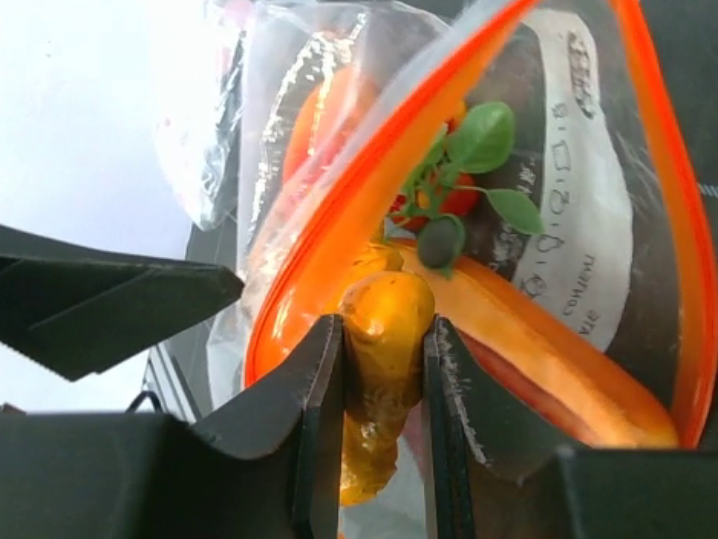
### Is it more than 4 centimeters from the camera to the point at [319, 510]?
yes

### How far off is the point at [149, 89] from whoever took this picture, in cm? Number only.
67.8

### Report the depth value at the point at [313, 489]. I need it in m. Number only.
0.090

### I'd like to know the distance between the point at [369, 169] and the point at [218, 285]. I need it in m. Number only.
0.072

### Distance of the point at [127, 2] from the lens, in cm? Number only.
64.3

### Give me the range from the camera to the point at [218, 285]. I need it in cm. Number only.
19.1

